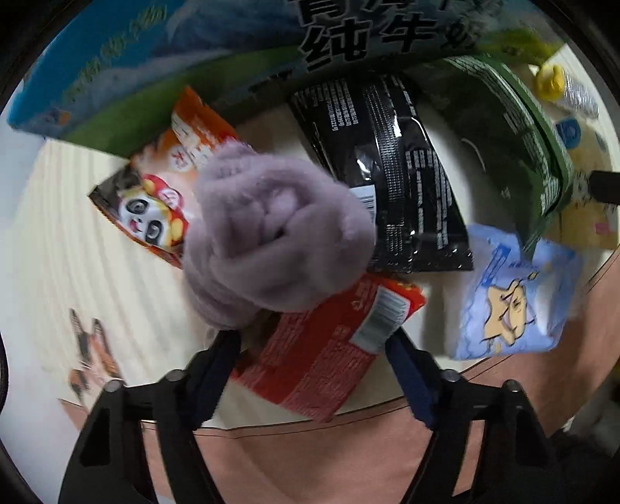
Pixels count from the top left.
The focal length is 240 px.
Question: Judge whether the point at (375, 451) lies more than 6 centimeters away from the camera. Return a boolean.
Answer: True

